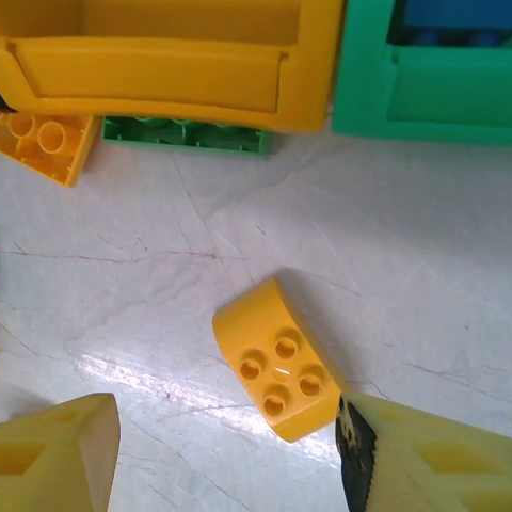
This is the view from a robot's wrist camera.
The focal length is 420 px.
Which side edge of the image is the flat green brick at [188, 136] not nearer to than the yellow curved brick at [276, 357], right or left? right
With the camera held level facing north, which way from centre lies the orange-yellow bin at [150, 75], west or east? west
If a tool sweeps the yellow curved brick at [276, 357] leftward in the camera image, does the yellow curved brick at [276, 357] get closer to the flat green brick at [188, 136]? yes
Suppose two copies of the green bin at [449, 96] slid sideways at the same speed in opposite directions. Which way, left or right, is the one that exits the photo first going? right
